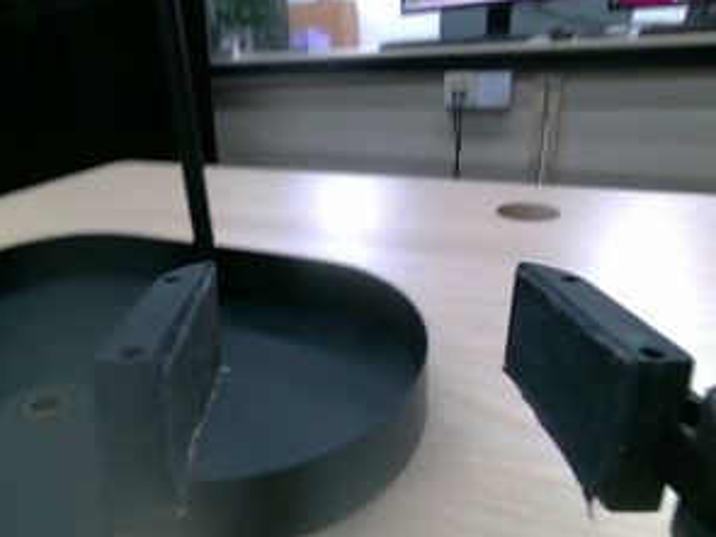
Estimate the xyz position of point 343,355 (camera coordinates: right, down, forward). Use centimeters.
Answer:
(-0.7, 4.1, 24.7)

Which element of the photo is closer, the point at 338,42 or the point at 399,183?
the point at 399,183

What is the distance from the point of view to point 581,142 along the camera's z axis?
1362mm

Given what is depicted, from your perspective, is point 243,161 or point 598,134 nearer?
point 598,134

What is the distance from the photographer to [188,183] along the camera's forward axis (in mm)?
279

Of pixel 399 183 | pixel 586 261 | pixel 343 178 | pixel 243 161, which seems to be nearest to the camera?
pixel 586 261

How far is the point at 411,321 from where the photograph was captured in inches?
9.14

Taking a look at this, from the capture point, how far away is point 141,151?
119.0cm

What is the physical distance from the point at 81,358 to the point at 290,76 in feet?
4.913

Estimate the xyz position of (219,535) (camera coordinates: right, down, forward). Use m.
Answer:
(-0.042, 0.080, 0.154)

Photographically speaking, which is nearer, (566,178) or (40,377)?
(40,377)

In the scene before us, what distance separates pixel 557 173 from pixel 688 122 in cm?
29.8

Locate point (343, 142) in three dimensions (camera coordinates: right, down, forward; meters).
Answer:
(-0.048, -0.390, 1.629)

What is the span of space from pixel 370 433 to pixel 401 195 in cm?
36.5

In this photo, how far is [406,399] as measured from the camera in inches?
6.94

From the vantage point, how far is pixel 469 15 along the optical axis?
1799 millimetres

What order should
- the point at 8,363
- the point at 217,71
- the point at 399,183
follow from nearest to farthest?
the point at 8,363 < the point at 399,183 < the point at 217,71

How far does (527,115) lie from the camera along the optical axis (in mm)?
1392

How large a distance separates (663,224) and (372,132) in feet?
4.093

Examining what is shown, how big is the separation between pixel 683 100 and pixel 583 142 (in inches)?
8.53

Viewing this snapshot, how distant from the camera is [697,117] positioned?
1223 millimetres

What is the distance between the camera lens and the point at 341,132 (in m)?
1.619

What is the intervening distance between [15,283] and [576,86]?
1.320m
